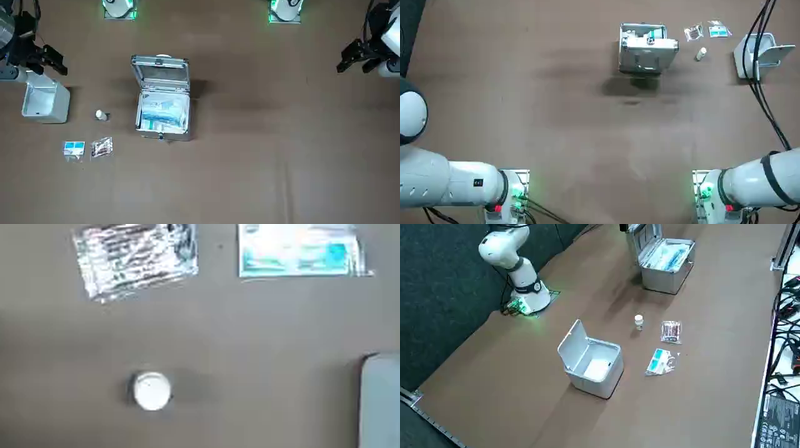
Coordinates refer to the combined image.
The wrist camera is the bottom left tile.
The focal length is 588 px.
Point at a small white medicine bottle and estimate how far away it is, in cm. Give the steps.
Position in the image: (153, 389)
Endpoints: (149, 371), (149, 411)
Size in the image = 411 - 371 = 40 px
Physical size: about 3.6 cm
Depth = focal length * physical size / size in the image = 588 * 3.6 / 40 = 52.9 cm
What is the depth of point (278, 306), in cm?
54.5
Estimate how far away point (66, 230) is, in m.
0.537
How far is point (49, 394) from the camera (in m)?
0.566
